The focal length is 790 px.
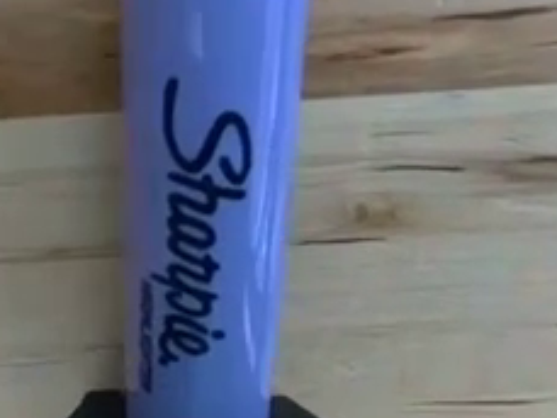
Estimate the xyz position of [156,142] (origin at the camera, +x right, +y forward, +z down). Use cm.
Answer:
(-1.0, 6.5, -0.5)

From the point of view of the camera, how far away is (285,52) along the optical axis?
64mm

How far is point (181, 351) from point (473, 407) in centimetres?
3.7

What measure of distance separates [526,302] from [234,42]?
4.5 centimetres

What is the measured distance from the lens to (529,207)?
8.2 cm

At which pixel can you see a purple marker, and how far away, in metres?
(215, 222), 0.067 metres

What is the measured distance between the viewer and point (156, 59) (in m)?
0.06

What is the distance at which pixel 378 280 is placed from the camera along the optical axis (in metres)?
0.08

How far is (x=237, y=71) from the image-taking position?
0.06 m

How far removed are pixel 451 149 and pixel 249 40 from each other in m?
0.02

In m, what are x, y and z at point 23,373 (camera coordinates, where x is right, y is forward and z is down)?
(-0.025, 0.075, 0.016)

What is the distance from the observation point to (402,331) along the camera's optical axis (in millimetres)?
82

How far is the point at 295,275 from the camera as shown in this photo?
77 mm

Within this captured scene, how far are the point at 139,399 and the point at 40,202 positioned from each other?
0.073ft

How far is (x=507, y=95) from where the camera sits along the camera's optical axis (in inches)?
2.97
